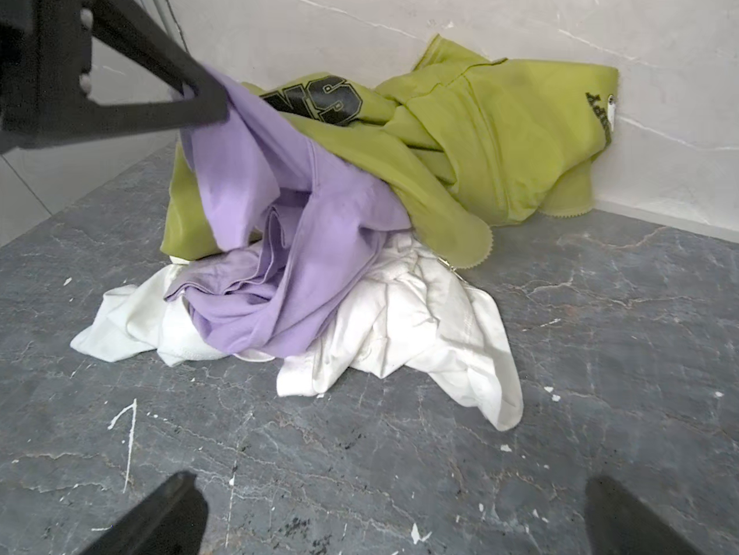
**Question:** If the green shirt at (499, 148) had to be moved to sit on the centre marker, should it go right or left?
**Answer:** Left

**Question:** Which way should I slide the crop box to centre the green shirt at (499, 148), left or right?
**Answer:** Right

